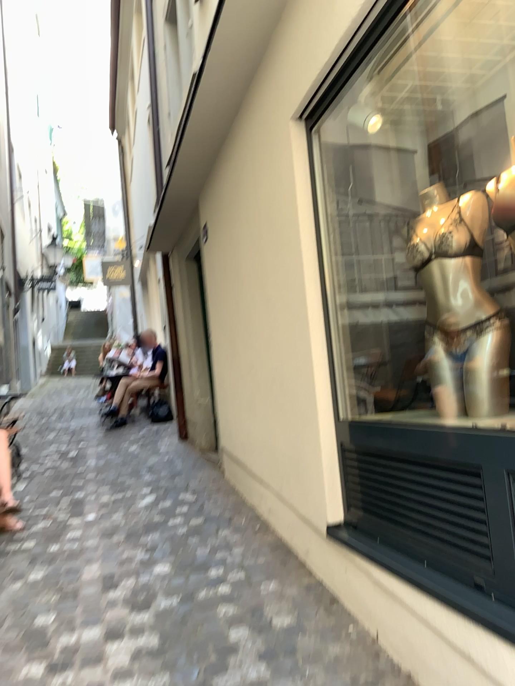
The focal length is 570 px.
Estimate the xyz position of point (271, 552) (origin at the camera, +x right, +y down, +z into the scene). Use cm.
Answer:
(7, 116, 316)

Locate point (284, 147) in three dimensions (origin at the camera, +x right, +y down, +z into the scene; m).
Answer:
(0.13, -0.96, 2.83)

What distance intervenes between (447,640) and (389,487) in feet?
1.89

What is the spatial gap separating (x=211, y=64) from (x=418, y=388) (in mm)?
2005

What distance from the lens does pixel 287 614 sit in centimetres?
245

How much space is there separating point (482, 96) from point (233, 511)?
2908 mm

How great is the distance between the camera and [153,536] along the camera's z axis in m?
3.59

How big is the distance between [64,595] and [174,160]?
9.87 ft

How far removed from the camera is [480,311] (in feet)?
7.27

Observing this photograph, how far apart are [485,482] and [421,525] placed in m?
0.44

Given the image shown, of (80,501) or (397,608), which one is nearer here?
(397,608)

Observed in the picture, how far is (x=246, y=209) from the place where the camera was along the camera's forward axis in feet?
11.5

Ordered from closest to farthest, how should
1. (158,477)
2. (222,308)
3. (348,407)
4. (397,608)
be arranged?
(397,608) < (348,407) < (222,308) < (158,477)

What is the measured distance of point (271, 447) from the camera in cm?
338

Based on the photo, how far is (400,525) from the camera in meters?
2.09

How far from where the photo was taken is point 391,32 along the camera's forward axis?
2.07 meters

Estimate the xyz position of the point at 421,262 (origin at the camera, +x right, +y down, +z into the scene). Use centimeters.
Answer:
(65, -31, 228)

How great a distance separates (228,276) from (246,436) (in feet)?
3.74

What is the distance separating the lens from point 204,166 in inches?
172

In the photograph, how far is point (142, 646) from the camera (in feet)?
7.64

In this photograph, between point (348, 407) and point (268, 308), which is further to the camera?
point (268, 308)

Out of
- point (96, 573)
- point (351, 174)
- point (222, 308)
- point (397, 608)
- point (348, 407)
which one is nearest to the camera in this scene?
point (397, 608)

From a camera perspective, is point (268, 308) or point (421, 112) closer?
point (421, 112)
